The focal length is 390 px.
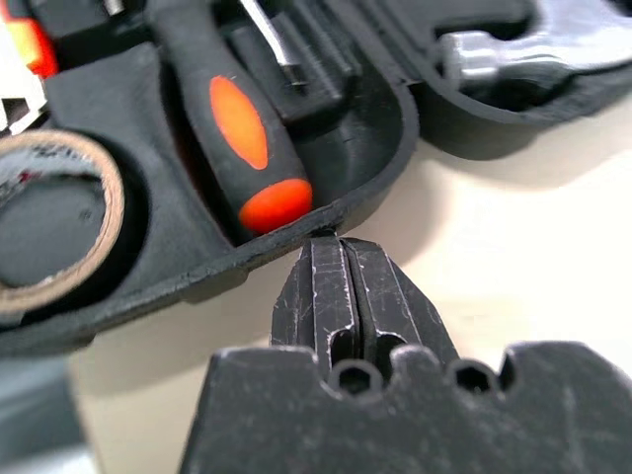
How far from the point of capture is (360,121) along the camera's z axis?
131 millimetres

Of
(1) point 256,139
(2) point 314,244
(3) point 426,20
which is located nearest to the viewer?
(2) point 314,244

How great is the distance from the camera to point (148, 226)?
11.3 centimetres

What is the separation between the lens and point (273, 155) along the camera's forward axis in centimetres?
11.2

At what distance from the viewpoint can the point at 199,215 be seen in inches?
4.36

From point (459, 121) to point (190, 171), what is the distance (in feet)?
0.282

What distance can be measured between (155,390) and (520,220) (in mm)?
126

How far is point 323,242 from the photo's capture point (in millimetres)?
96

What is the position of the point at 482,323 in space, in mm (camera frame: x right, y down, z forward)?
(52, 28, 120)

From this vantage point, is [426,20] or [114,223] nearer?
[114,223]

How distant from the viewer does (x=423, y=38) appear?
0.134m

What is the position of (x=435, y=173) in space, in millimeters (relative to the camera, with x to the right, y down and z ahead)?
(44, -21, 138)

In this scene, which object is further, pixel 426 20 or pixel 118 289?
pixel 426 20

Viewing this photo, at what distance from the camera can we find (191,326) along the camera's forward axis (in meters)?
0.115

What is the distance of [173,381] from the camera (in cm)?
11.1

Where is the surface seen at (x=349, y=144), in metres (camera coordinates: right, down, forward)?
(0.012, -0.030, 0.132)

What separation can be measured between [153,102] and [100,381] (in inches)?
3.37

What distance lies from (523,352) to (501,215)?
89mm

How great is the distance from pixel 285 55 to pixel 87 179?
0.075m

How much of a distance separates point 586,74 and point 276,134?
104 millimetres

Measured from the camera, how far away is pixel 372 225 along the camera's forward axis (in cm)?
13.1

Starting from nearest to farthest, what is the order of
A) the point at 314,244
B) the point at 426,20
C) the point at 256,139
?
the point at 314,244 < the point at 256,139 < the point at 426,20

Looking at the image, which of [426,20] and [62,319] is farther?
[426,20]
